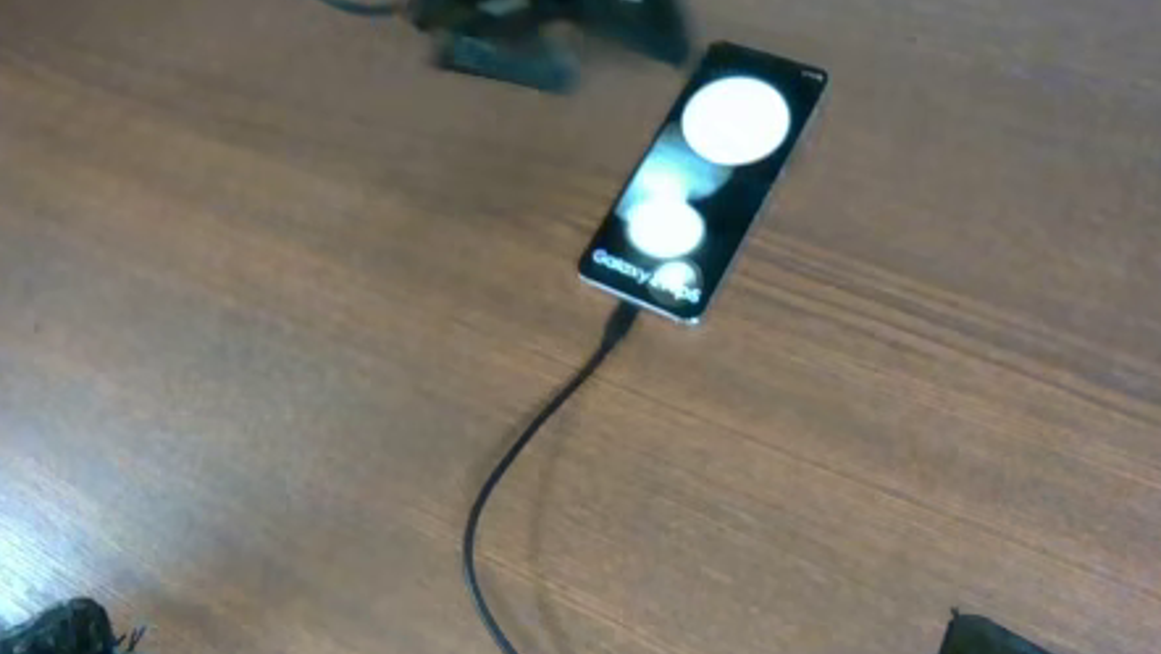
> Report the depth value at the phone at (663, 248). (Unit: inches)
The depth is 17.4 in.
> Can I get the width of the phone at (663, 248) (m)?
0.068 m wide.
